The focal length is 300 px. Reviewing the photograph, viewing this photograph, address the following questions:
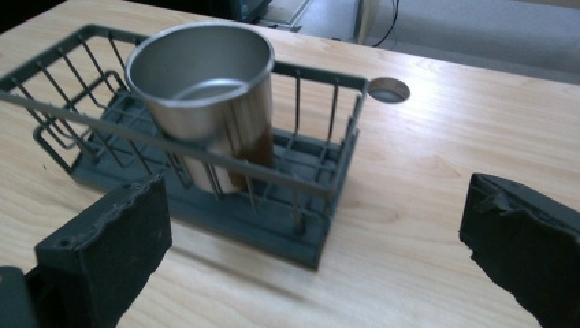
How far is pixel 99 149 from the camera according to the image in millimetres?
260

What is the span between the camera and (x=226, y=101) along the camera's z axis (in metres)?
0.136

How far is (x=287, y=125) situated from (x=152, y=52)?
0.161m

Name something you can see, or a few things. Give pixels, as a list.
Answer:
- shiny steel cup (207,96)
- dark wire basket (311,237)

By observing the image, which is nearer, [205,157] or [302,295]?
[205,157]

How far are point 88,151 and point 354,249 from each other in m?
0.231

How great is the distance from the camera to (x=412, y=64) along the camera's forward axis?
376 millimetres

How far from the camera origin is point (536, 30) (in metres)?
1.755

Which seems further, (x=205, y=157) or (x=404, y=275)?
(x=404, y=275)

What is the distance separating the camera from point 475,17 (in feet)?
6.127

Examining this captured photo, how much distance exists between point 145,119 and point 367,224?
0.206 metres

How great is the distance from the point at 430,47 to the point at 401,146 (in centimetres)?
165.3

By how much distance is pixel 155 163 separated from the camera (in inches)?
9.91

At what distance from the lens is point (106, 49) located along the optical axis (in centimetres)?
40.7

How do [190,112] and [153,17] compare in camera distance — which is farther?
[153,17]

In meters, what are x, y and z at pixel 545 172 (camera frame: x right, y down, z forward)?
(0.233, 0.008, 0.269)

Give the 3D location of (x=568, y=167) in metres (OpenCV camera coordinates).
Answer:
(0.257, 0.003, 0.272)

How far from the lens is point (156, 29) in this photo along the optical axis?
441 mm
